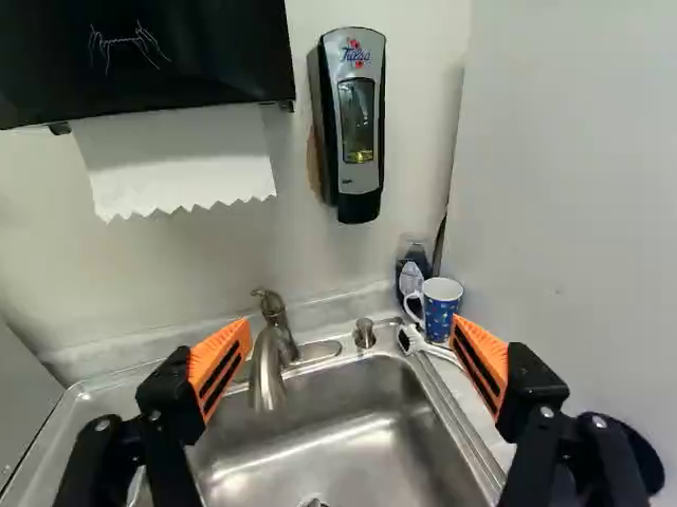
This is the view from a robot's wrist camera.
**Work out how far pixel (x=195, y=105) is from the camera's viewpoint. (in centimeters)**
24 centimeters.

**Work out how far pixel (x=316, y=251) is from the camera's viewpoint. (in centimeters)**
61 centimeters.

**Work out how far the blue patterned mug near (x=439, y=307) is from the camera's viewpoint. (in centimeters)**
55 centimeters.

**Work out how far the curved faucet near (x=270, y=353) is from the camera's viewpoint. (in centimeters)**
37 centimeters.

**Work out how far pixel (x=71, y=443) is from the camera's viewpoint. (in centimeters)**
45 centimeters.

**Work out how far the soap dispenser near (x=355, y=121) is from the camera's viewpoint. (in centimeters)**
40 centimeters.

